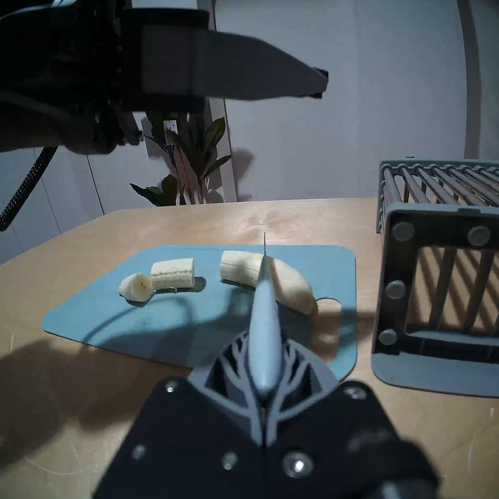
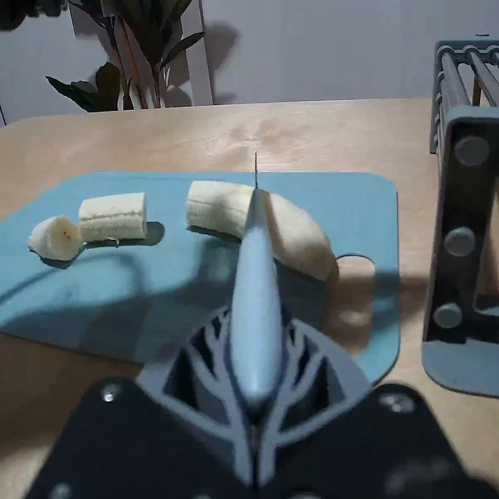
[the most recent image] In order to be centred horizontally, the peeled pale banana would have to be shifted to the right.
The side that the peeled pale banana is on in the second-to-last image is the left.
